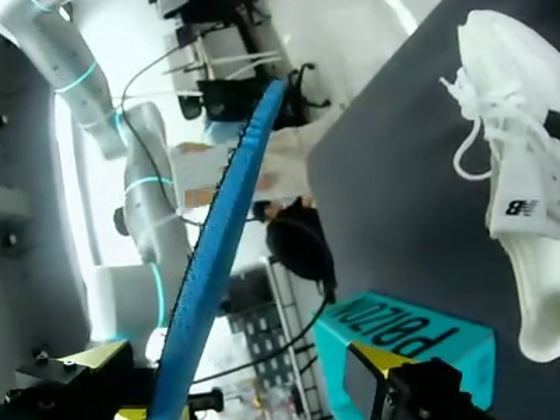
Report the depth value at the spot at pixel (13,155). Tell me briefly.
The spot at pixel (13,155) is at a depth of 232.8 cm.

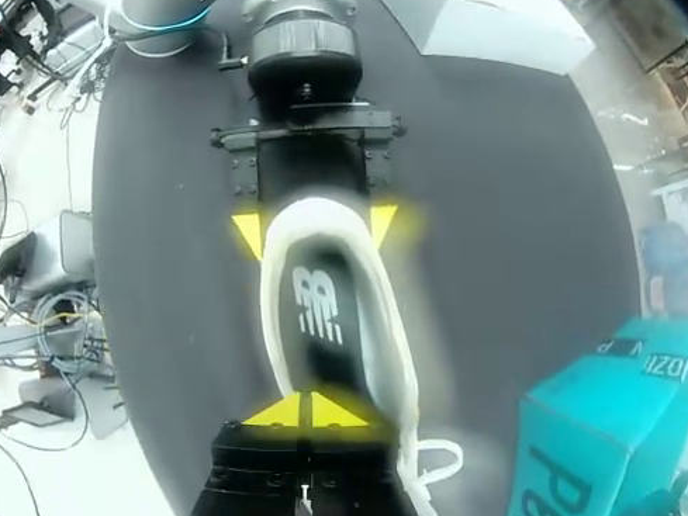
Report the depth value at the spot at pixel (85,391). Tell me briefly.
The spot at pixel (85,391) is at a depth of 57.2 cm.

